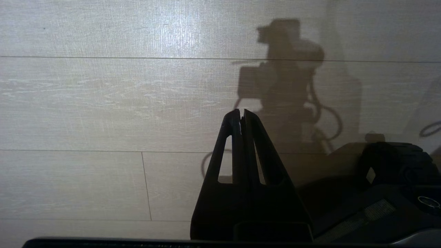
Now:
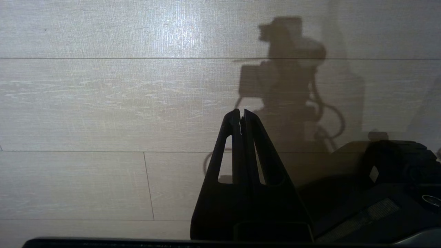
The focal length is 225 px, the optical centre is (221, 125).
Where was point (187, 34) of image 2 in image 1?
[186, 35]
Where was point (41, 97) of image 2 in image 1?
[39, 96]
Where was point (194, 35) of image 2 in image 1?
[193, 36]
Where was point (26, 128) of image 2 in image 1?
[23, 127]
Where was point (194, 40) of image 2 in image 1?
[193, 41]
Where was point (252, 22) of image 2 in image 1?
[251, 23]
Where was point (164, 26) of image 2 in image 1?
[164, 26]
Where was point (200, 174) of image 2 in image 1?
[197, 174]
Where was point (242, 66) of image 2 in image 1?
[241, 67]
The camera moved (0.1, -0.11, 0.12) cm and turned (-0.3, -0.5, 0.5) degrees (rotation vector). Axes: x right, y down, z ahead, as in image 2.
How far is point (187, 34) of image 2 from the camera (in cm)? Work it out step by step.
Match in image 1: (186, 35)
Lens distortion: small
With the camera's turn undone = (186, 35) rotated by (0.3, 0.5, -0.5) degrees = (187, 34)
Disparity in x = 187 - 187 = 0 px, too small to triangulate
Depth ≈ 39.4 cm
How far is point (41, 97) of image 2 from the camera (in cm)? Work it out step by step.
Match in image 1: (39, 96)
Lens distortion: small
With the camera's turn undone = (39, 96) rotated by (0.3, 0.5, -0.5) degrees = (42, 97)
Disparity in x = 42 - 41 = 1 px, too small to triangulate
Depth ≈ 44.1 cm
